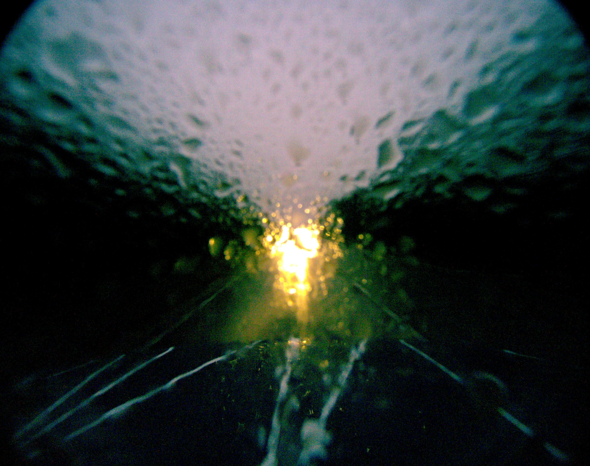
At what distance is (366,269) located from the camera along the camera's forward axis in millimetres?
8985

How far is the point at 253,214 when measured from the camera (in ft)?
143

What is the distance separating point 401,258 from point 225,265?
9.93 metres

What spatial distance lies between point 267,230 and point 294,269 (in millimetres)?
42771

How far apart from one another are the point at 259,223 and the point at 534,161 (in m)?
41.4

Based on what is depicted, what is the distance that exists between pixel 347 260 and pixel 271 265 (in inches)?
167

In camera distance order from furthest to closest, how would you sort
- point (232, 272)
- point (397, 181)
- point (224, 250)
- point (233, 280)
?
point (397, 181)
point (224, 250)
point (232, 272)
point (233, 280)

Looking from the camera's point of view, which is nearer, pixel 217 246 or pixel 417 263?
pixel 417 263

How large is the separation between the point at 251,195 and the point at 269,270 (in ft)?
190

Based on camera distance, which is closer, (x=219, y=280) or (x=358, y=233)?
(x=219, y=280)

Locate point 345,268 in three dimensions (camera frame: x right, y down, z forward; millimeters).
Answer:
(2251, 1510, 9426)

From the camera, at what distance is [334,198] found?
71.5 metres

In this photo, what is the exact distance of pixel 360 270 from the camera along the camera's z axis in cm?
887

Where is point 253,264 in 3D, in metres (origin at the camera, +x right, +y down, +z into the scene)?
(-2.40, 1.65, 11.70)

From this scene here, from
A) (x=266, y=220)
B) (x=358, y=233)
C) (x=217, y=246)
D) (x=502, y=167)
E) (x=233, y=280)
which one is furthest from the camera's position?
(x=266, y=220)

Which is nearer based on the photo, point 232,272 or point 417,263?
point 232,272

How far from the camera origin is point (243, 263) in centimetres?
1170

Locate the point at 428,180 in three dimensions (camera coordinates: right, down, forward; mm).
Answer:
(12407, -5135, 19476)

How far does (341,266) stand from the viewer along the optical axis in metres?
10.1

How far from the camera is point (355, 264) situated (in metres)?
10.6

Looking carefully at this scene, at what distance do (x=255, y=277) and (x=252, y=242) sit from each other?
27196mm

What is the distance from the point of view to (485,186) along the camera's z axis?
1205 cm

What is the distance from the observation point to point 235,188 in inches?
1910
